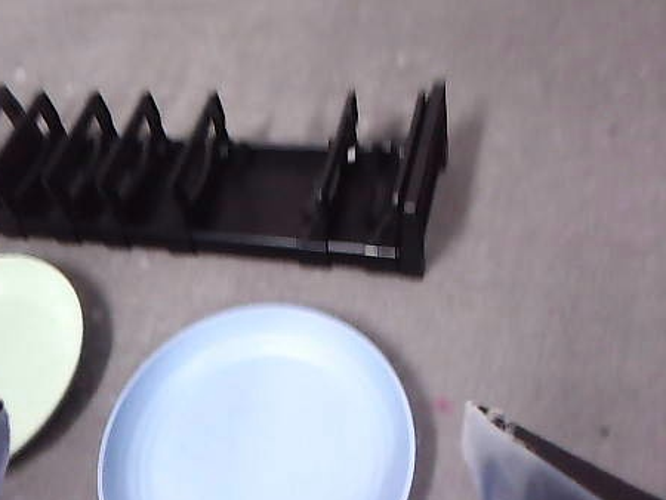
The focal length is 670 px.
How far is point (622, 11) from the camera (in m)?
0.563
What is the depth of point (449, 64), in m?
0.583
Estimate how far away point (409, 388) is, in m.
0.432
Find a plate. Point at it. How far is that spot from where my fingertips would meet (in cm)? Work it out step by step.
Where the fingertips would meet: at (250, 420), depth ~ 13.4 cm
Plate: at (258, 456), depth ~ 43.1 cm
Forward = object depth - fingertip depth = 43.1 - 13.4 = 29.7 cm
Right of the fingertips ~ 0.4 cm
Down from the fingertips ~ 8.0 cm
Distance = sqrt(forward**2 + right**2 + down**2) = sqrt(29.7**2 + 0.4**2 + 8.0**2) = 30.8 cm
